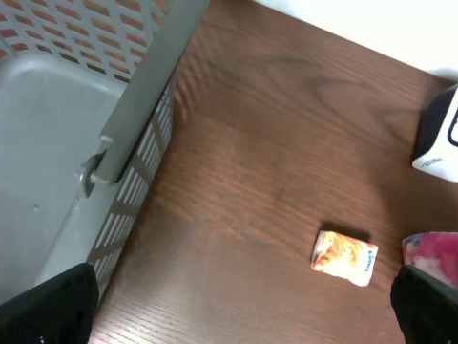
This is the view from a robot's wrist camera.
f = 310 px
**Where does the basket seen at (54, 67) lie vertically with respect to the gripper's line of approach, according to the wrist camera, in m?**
0.019 up

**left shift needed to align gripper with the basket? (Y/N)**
Y

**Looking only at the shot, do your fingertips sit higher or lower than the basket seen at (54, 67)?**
lower

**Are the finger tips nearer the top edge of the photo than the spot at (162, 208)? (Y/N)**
N

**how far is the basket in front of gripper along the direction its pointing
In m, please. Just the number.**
0.345

